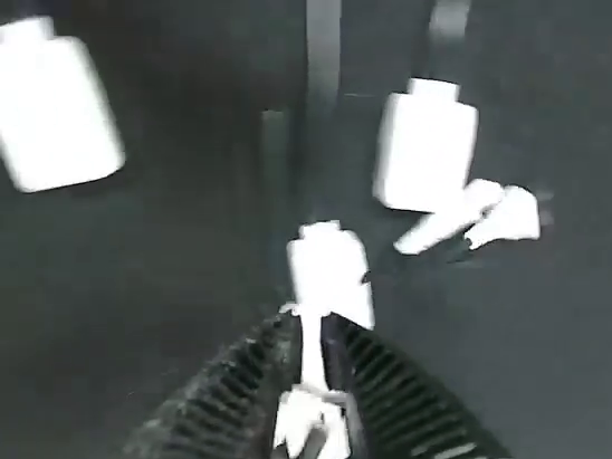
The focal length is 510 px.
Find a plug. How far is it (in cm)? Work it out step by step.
Pixel: (428, 131)
Endpoints: (416, 210), (435, 81)
Apparent span = √((435 − 416)² + (210 − 81)²) = 130 px
Physical span ≈ 6.2 cm
Depth = focal length × physical span / apparent span = 510 × 6.2 / 130 = 24.3 cm
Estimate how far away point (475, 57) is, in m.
0.242
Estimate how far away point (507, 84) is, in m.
0.252
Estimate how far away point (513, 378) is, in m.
0.322
